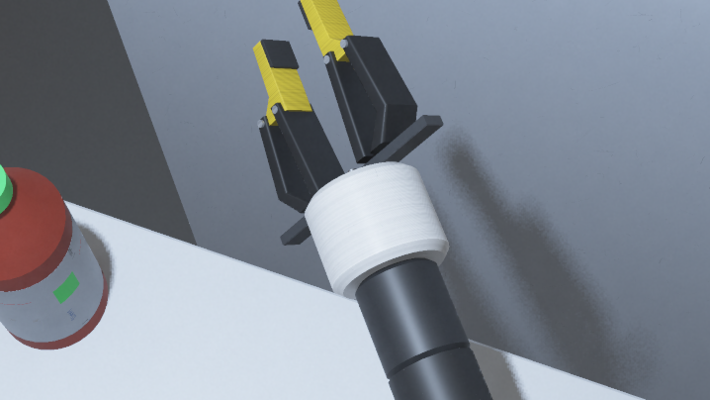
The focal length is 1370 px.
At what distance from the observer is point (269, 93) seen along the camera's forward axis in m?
0.77

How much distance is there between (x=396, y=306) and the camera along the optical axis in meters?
0.68

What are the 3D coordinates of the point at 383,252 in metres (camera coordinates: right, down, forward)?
(0.014, 0.026, 0.682)

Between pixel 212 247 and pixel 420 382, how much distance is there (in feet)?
3.21

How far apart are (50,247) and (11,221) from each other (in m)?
0.03

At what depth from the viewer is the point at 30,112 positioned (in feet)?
6.25

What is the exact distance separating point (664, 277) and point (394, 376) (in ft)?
2.04

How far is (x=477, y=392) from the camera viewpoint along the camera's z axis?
0.67m

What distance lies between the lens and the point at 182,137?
4.481ft

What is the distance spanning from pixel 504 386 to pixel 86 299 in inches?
10.02

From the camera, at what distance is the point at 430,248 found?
69.3 centimetres

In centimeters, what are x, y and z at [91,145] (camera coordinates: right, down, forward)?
(-36.2, -7.5, 187.9)

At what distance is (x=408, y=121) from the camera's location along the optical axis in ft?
2.32

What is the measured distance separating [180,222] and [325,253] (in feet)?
3.75

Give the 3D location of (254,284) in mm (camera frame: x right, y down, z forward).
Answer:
(-63, 53, 854)

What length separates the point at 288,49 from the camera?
778mm

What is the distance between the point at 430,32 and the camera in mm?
1018
